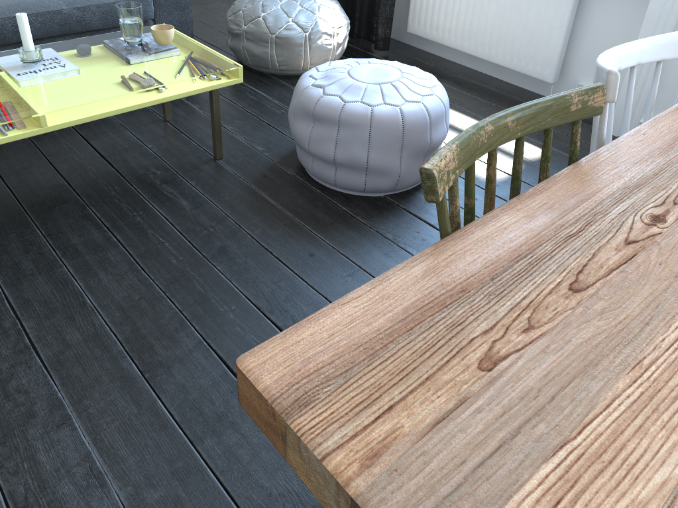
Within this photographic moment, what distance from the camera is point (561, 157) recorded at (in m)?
2.46

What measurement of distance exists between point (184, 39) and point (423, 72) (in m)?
9.88

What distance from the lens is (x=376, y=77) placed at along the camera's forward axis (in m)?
2.08

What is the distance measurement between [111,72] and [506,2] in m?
9.42

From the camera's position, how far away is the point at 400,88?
2032 millimetres

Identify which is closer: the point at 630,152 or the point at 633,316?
the point at 633,316

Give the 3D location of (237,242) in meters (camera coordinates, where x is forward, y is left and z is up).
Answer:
(1.90, 0.33, 0.04)

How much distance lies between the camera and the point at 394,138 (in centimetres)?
196

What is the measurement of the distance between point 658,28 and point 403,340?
2336mm

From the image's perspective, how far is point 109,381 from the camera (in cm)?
146

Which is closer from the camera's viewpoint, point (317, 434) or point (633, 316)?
point (317, 434)

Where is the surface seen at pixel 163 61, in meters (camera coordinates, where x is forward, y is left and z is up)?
(10.73, 3.34, 3.63)

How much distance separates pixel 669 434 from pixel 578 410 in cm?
8

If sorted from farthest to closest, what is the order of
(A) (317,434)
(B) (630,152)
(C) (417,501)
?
1. (B) (630,152)
2. (A) (317,434)
3. (C) (417,501)

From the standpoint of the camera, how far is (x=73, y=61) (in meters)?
10.4

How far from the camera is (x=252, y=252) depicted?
1.87m

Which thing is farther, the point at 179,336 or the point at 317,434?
the point at 179,336

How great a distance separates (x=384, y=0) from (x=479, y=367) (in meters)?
3.00

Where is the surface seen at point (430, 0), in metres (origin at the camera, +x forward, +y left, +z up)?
(3.16, -0.52, 1.43)

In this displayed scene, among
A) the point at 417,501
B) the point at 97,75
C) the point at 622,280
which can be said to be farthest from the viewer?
the point at 97,75

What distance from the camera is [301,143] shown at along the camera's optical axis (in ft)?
6.93

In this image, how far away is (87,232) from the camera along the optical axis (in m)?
1.91

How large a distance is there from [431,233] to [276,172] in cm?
66
